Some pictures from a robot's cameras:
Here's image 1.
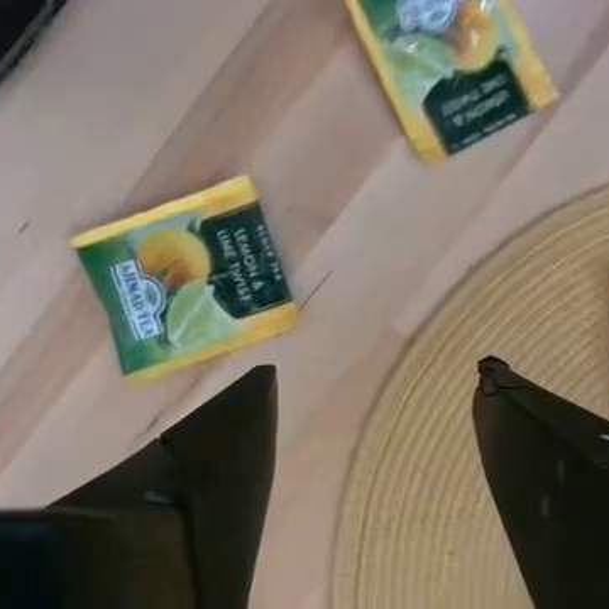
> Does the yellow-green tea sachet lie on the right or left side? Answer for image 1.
left
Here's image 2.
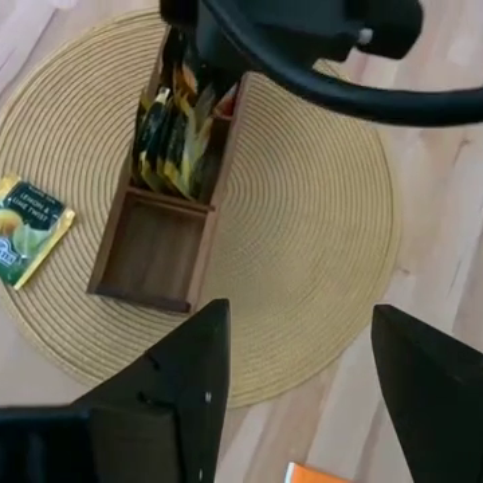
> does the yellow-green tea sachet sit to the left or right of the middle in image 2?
left
